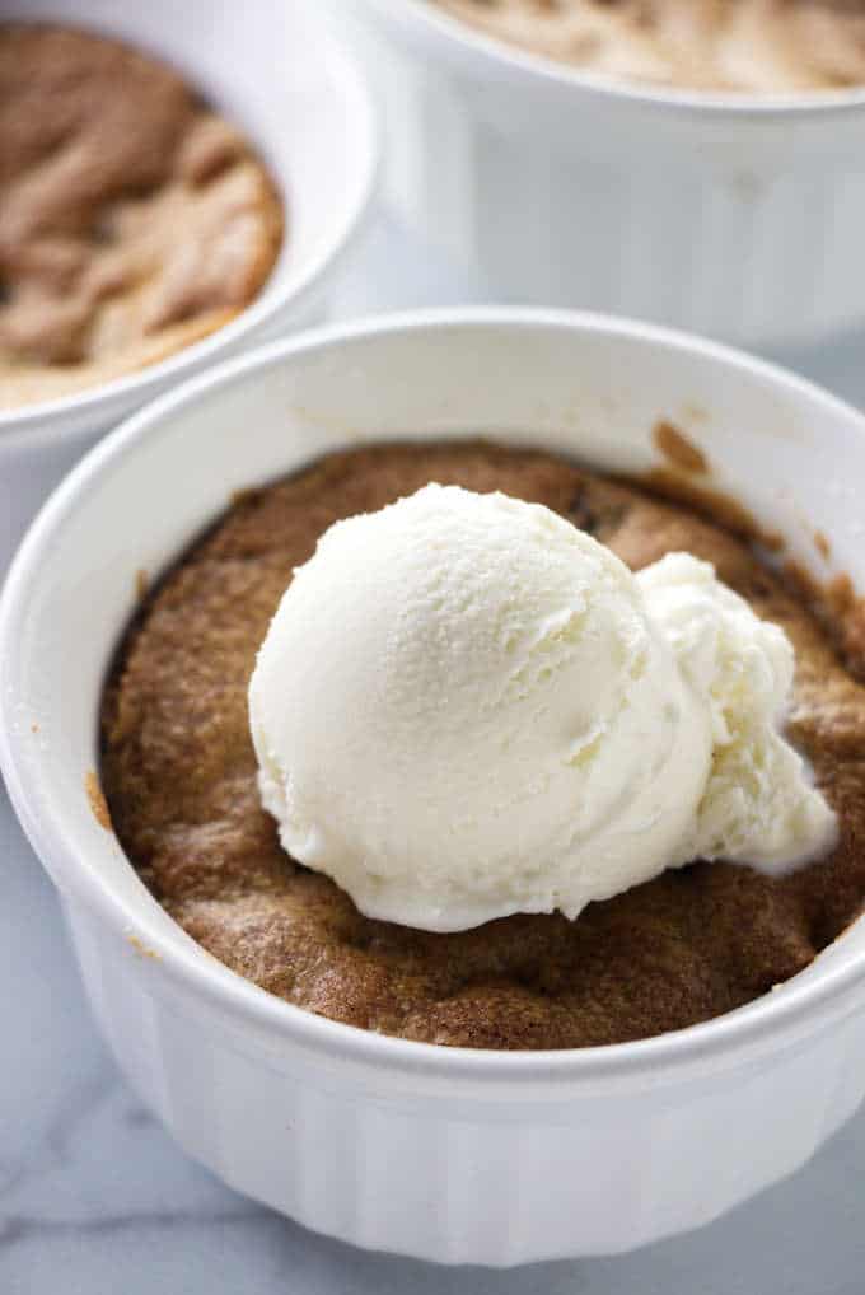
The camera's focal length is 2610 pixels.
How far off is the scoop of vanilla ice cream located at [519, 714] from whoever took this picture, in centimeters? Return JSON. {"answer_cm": 28.8}
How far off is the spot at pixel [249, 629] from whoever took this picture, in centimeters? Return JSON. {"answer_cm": 32.5}
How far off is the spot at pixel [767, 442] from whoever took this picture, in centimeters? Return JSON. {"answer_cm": 33.1}
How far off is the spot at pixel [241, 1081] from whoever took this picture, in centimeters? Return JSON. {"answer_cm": 28.0}
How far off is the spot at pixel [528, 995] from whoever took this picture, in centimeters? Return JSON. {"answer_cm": 28.9}
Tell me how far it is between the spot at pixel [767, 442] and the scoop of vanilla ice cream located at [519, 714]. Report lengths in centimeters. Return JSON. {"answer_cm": 6.3}
